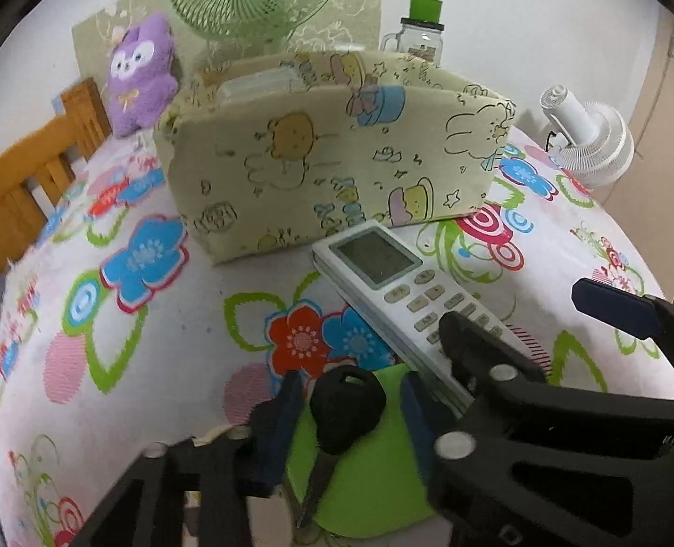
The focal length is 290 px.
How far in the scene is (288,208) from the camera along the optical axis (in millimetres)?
153

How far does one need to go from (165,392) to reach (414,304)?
13.5cm

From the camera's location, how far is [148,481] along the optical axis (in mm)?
48

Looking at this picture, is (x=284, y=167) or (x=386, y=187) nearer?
(x=284, y=167)

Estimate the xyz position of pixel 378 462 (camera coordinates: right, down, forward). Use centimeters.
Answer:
(1.7, 7.8, 10.1)

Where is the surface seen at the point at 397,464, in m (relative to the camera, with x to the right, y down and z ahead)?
(0.025, 0.079, 0.100)

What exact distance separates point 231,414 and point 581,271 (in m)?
0.269

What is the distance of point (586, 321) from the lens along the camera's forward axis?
0.148 meters

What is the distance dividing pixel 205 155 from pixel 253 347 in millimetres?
97

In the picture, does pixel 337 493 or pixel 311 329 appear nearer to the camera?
pixel 337 493

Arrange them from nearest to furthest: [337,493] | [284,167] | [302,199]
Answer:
[337,493]
[284,167]
[302,199]

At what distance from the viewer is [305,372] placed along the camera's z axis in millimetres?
134

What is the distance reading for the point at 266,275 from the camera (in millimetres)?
170

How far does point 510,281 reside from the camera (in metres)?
0.169

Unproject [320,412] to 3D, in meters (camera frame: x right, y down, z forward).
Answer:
(-0.007, 0.057, 0.109)

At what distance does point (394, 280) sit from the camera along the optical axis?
13.9cm

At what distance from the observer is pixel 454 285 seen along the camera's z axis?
13.6 cm

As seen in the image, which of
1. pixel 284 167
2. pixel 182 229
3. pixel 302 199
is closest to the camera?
pixel 284 167

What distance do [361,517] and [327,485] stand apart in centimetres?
2.0

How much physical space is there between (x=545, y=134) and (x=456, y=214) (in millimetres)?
857

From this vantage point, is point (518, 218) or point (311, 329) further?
point (518, 218)

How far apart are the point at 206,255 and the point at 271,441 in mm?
128

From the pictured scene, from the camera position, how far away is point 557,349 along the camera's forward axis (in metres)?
0.137
